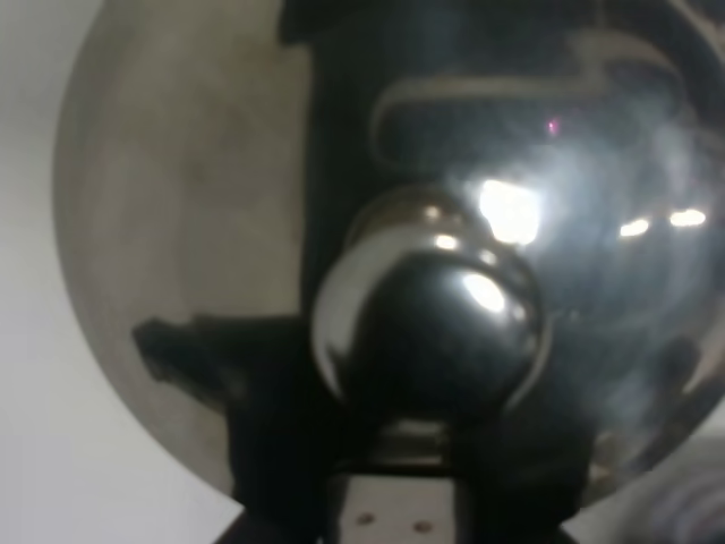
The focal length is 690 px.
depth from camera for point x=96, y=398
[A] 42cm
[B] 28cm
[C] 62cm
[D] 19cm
B
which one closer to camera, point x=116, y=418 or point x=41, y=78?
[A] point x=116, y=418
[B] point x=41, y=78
B
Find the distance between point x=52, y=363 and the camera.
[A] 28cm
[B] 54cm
A
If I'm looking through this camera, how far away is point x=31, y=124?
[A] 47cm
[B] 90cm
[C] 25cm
C
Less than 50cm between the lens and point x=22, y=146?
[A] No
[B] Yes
B
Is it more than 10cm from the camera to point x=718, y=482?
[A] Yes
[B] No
A
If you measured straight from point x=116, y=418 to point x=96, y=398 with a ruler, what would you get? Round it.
1cm.
